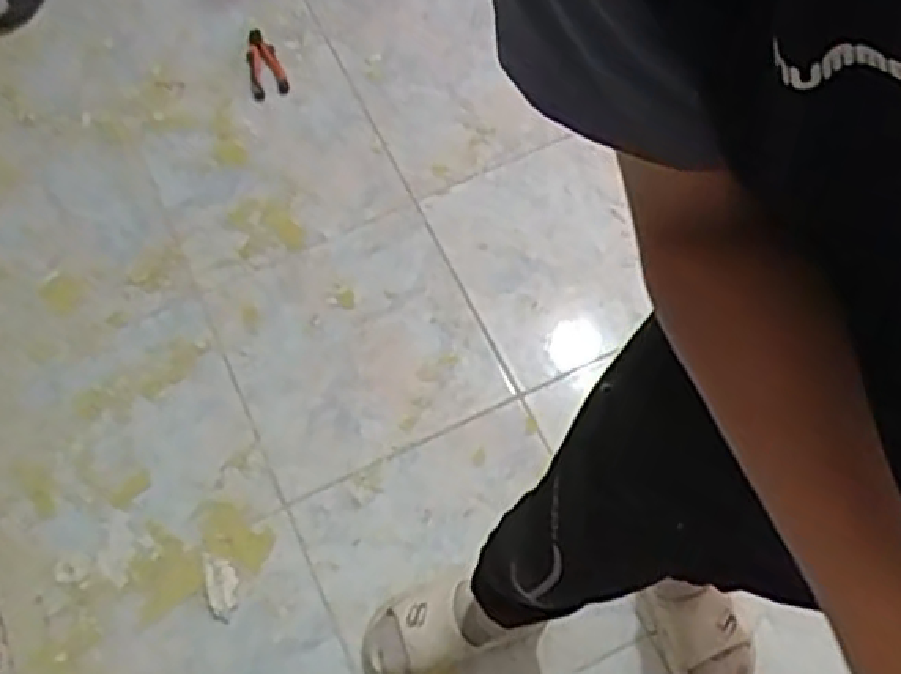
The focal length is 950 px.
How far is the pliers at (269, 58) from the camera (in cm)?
176.1
